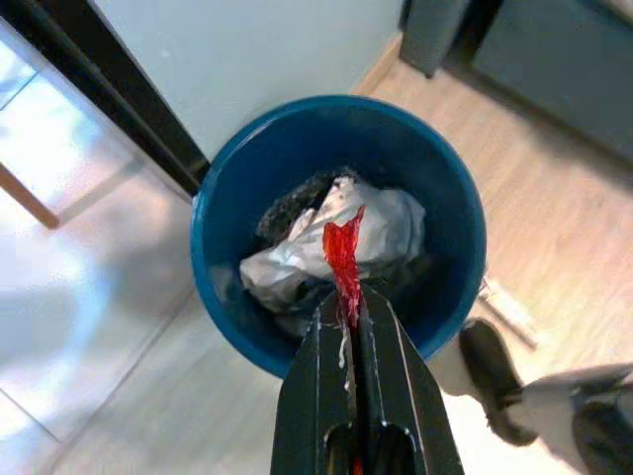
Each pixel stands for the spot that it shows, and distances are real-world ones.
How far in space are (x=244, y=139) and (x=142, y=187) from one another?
389 millimetres

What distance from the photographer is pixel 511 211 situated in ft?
2.27

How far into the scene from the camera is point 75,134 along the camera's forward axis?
783mm

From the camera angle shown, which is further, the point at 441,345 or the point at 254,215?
the point at 254,215

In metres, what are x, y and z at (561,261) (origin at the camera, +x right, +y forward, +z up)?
(0.400, 0.664, -0.041)

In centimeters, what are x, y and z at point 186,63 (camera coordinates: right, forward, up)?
(-10.8, 32.2, 14.0)

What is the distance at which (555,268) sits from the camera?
0.66 m

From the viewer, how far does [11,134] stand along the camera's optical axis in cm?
78.9

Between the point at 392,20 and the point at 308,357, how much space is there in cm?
69.8

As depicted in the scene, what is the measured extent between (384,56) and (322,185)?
30.5cm

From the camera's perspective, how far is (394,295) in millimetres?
510

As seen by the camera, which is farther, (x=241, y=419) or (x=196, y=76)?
(x=241, y=419)

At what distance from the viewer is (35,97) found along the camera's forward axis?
0.81 metres

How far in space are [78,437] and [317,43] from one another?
699mm

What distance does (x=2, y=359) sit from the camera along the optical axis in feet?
2.25

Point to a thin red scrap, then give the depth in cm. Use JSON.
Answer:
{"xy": [343, 259], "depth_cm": 9.7}

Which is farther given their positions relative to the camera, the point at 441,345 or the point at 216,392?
the point at 216,392

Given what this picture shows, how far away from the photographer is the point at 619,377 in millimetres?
324
